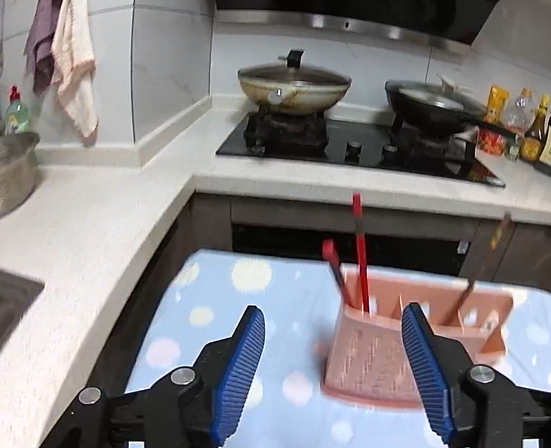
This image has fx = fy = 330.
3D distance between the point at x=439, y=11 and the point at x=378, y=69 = 315 millimetres.
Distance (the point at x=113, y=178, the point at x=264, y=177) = 330 millimetres.
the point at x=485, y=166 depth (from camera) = 835 millimetres.
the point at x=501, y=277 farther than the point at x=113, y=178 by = 125 millimetres.
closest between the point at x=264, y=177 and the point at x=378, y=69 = The point at x=264, y=177.
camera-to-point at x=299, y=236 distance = 769 millimetres.
